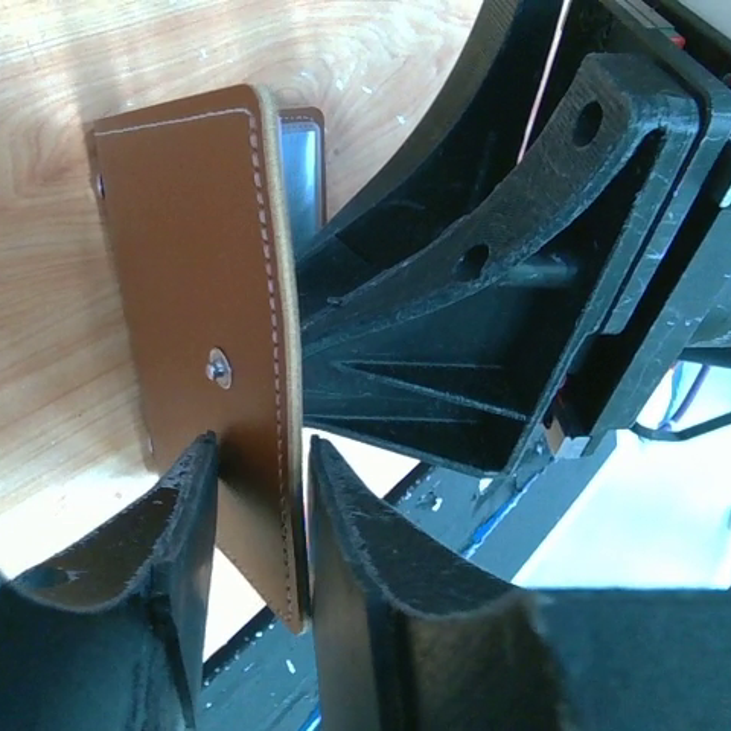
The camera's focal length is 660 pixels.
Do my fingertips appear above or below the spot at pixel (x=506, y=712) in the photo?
above
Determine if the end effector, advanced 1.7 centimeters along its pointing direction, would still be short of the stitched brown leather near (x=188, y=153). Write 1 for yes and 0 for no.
1
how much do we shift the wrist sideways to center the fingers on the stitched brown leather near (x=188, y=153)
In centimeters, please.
left: 1.4 centimeters
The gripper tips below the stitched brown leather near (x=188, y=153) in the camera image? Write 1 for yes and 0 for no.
1
